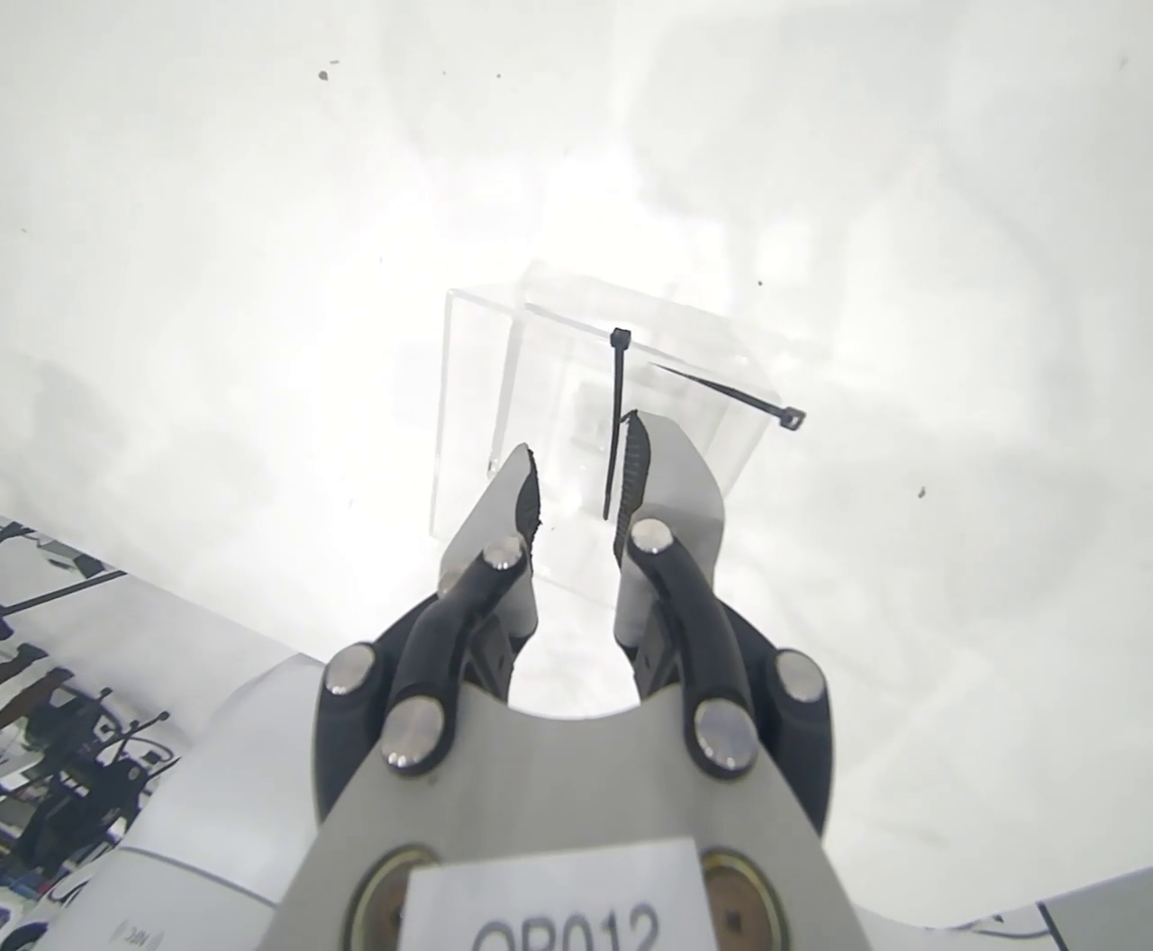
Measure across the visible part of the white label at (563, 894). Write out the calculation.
True size ≈ 3.2 cm
Endpoints: (407, 894), (704, 894)
Size in the image = 704 - 407 = 297 px
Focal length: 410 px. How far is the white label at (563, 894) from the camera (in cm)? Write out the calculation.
Distance from the camera = focal length × true size / size in the image = 410 × 3.2 / 297 = 4.4 cm
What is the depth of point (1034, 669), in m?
0.160
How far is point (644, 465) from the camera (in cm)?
10.6
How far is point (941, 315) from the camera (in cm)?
11.8
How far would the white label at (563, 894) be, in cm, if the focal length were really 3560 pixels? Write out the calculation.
Distance from the camera = focal length × true size / size in the image = 3560 × 3.2 / 297 = 38.4 cm
